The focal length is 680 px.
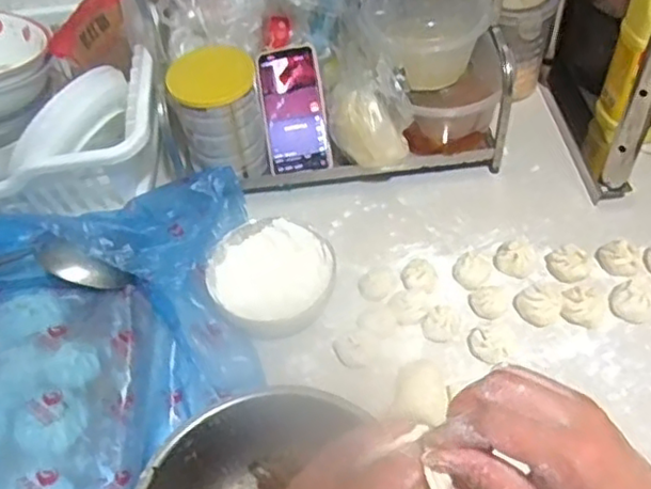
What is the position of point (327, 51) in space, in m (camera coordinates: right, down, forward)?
(0.002, -0.254, 0.893)

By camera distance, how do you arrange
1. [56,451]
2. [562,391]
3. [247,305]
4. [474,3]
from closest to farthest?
[562,391], [56,451], [247,305], [474,3]

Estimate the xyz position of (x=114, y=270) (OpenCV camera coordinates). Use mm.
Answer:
(-233, 29, 748)

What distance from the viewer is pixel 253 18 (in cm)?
83.8

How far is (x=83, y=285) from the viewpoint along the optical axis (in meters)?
0.77

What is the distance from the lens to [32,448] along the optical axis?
0.63 metres

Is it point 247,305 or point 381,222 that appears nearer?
point 247,305

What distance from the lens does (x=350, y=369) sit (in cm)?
69.6

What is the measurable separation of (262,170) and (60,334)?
1.018 ft

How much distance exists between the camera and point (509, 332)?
0.72m

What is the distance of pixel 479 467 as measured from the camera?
332 millimetres

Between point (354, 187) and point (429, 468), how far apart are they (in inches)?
22.49

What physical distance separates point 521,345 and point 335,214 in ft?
0.91

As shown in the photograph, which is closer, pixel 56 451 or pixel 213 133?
pixel 56 451

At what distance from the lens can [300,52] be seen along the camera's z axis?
85.6 cm

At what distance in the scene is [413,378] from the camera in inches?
26.58

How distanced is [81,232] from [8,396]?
0.18 metres

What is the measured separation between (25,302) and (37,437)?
17.4 centimetres

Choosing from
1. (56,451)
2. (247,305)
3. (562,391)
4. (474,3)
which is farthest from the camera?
(474,3)

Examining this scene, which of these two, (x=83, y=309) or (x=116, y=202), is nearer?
(x=83, y=309)

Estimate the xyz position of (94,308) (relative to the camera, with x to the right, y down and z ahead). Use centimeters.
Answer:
(-25.9, 7.1, 75.8)

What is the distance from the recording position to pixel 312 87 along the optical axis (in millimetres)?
856

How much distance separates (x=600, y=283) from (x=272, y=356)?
1.225 feet
